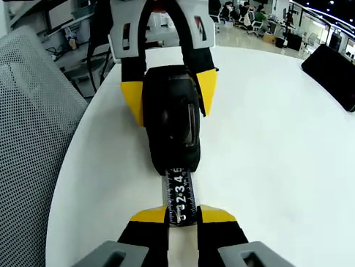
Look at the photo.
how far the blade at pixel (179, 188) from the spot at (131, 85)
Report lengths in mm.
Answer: 100 millimetres.
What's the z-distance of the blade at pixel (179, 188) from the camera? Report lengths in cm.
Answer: 12.7 centimetres.
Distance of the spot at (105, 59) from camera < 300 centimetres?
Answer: Yes.
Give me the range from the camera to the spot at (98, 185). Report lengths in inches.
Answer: 5.6 inches.
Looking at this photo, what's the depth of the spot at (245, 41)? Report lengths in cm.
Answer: 302.4 centimetres.
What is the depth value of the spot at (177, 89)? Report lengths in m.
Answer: 0.109 metres.
